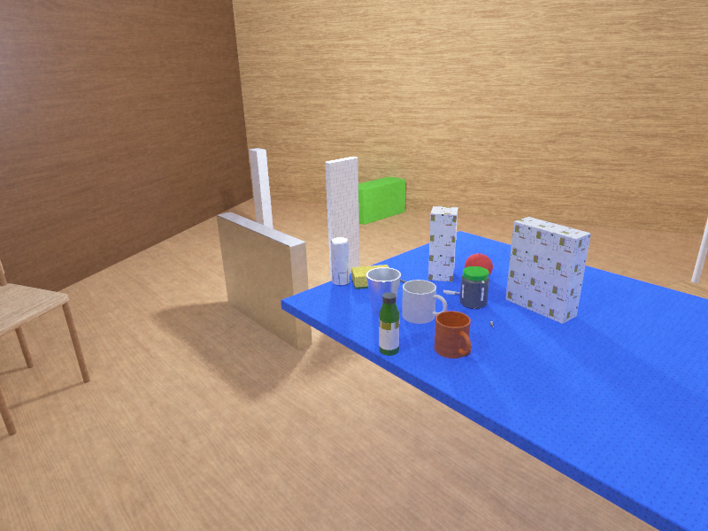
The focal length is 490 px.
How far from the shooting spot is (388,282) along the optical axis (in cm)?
121.4

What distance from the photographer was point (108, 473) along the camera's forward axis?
1.850 meters

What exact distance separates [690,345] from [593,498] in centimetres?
85.9

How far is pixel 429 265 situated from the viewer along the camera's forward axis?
1444 millimetres

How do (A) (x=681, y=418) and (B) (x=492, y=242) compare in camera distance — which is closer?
(A) (x=681, y=418)

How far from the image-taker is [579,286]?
120.1 cm

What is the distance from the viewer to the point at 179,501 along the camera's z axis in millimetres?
1728

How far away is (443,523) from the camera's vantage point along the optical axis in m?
1.621

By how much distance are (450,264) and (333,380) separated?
3.737ft

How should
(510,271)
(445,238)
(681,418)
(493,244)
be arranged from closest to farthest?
(681,418)
(510,271)
(445,238)
(493,244)

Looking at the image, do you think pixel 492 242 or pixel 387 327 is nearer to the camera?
pixel 387 327

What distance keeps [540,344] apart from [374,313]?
0.403 meters

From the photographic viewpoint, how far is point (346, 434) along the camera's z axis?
2.011m

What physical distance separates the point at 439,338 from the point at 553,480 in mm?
1064

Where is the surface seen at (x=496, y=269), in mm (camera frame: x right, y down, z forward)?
(438, 12, 1524)

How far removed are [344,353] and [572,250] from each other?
160.6 centimetres

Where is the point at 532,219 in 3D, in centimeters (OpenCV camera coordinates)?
(45.4, -11.6, 125.7)

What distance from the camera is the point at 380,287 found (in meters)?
1.220

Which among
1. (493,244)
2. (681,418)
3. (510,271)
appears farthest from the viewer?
(493,244)

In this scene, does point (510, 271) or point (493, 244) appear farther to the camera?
point (493, 244)

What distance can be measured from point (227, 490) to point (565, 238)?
4.664 feet

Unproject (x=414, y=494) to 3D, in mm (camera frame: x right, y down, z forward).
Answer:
(213, 802, 1732)

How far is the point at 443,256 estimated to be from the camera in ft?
4.666
